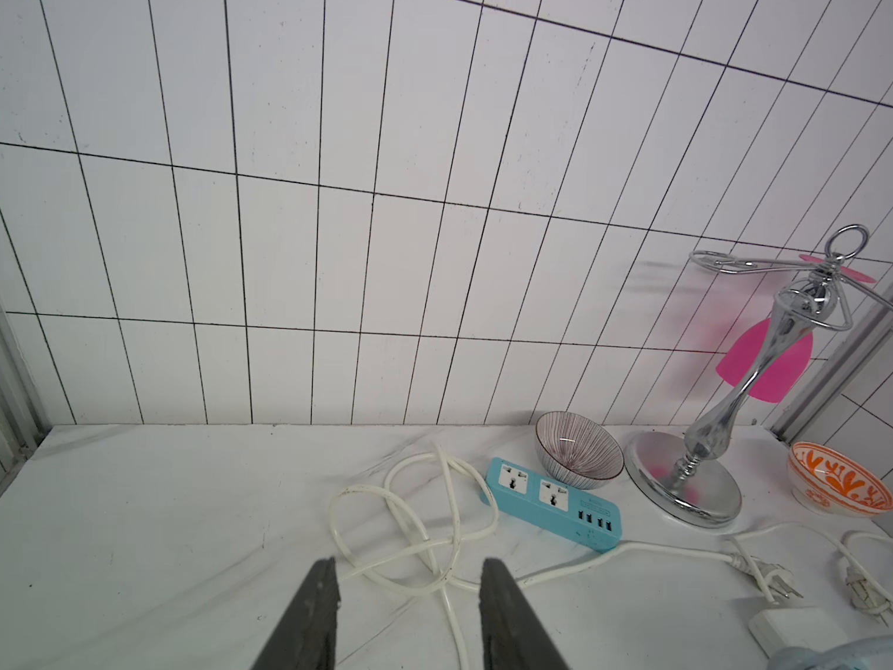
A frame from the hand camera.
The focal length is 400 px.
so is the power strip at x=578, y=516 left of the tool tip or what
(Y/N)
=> N
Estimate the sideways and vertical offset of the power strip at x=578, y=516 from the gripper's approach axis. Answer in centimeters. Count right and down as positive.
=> (20.3, 27.2)
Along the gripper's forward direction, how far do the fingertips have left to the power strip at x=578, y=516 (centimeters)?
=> 26.2
